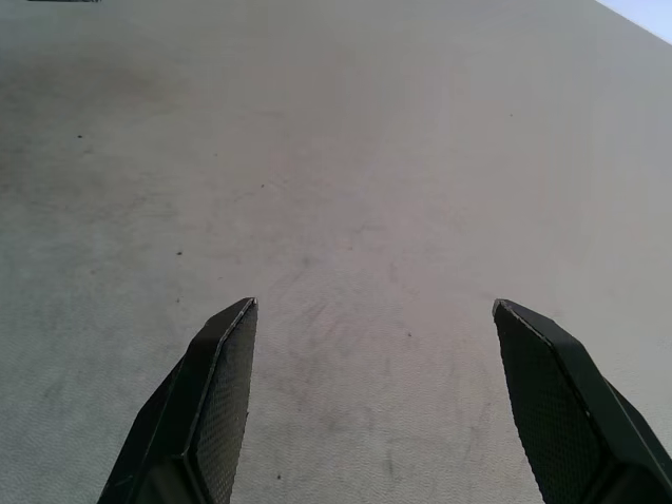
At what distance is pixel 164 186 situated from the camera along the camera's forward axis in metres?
0.188

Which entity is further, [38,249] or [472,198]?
[472,198]

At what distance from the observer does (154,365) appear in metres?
0.139

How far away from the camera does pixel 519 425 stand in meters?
0.091

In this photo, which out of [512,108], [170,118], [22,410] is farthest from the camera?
[512,108]

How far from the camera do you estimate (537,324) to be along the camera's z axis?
0.288 feet

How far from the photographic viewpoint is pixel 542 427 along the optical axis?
0.080 metres

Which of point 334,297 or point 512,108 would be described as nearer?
point 334,297

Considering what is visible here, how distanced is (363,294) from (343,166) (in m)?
0.080

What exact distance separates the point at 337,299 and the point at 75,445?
0.329ft

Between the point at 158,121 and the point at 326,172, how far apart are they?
0.091 meters

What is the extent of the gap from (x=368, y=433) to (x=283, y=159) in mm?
138

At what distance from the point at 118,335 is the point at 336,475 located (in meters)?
0.087

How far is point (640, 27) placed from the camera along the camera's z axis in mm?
490

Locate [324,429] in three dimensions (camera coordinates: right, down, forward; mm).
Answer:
(-4, 60, 139)

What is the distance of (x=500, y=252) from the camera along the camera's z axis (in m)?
0.210

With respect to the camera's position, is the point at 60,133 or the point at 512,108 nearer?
the point at 60,133

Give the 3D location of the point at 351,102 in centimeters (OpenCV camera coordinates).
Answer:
(1.0, -9.3, 26.0)

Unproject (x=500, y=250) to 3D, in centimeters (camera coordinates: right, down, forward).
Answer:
(8.3, -0.1, 21.0)

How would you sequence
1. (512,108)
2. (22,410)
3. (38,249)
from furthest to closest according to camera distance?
1. (512,108)
2. (38,249)
3. (22,410)

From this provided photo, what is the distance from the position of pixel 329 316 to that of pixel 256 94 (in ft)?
0.487

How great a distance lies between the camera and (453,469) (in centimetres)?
14.1

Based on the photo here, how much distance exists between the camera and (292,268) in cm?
17.7
